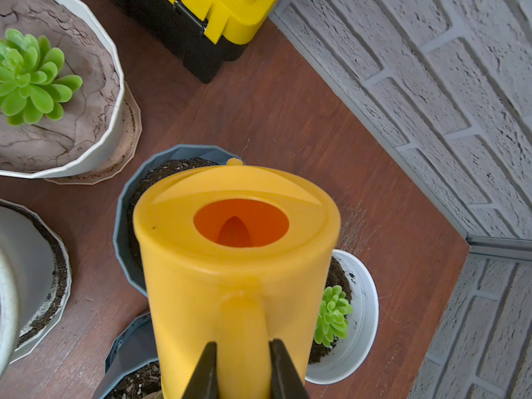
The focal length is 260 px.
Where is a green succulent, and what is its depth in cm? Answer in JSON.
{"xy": [16, 81], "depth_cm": 18.7}
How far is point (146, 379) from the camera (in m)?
0.256
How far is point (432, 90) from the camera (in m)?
0.378
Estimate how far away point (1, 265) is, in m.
0.167
